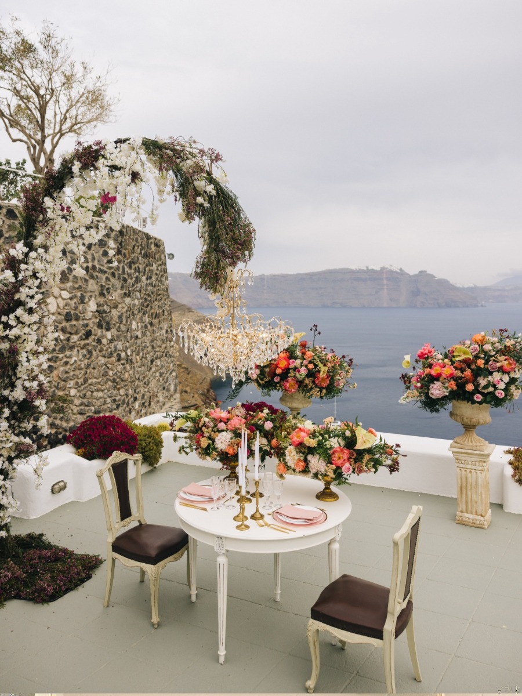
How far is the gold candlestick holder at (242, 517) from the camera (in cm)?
368.0
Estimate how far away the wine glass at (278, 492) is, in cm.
395.1
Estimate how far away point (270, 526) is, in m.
3.580
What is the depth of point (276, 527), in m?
3.553
